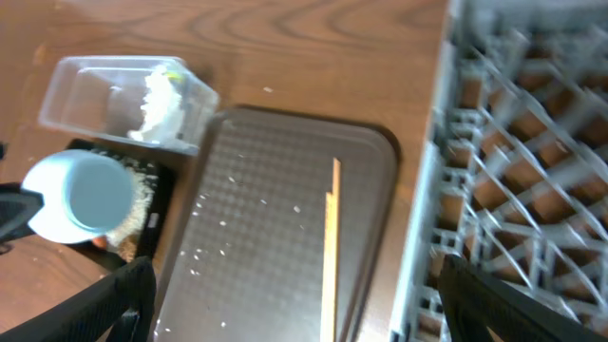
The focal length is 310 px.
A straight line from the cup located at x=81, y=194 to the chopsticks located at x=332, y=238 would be thirty centimetres long.
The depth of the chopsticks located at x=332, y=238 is thirty-eight centimetres.
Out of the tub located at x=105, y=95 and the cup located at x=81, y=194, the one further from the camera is the tub.
